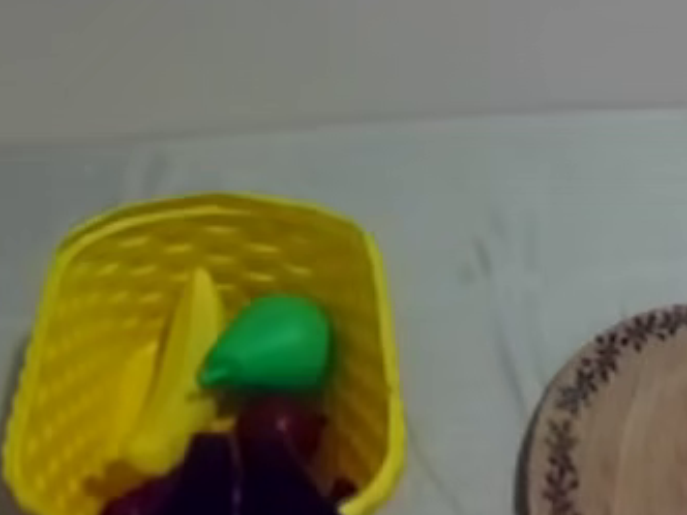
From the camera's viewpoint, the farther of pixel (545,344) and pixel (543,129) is pixel (543,129).
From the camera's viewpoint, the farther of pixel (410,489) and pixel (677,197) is pixel (677,197).
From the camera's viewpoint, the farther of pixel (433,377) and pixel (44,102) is pixel (44,102).
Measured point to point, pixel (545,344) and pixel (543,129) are twenty-four centimetres apart.
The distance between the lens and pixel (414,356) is fifty-two centimetres.
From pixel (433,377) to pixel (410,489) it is eight centimetres.
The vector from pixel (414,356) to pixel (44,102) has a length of thirty-nine centimetres.
